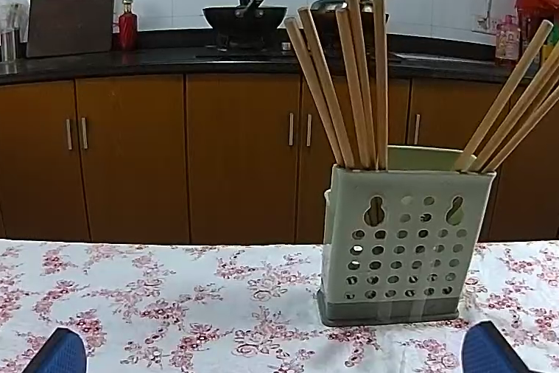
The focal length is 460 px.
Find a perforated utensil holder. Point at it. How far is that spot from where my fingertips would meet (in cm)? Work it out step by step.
Where the fingertips would meet: at (274, 317), depth ≈ 13.1 cm
Perforated utensil holder: at (401, 227), depth ≈ 34.2 cm
Ahead = object depth - fingertip depth = 34.2 - 13.1 = 21.1 cm
Right of the fingertips ≈ 9.7 cm
Down from the fingertips ≈ -1.3 cm
Straight-line distance = sqrt(ahead^2 + right^2 + down^2) = sqrt(21.1^2 + 9.7^2 + (-1.3)^2) = 23.3 cm
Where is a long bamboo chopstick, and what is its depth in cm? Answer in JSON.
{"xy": [294, 31], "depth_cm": 25.4}
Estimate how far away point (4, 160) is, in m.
1.429
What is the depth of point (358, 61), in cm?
26.7
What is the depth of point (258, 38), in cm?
158.0
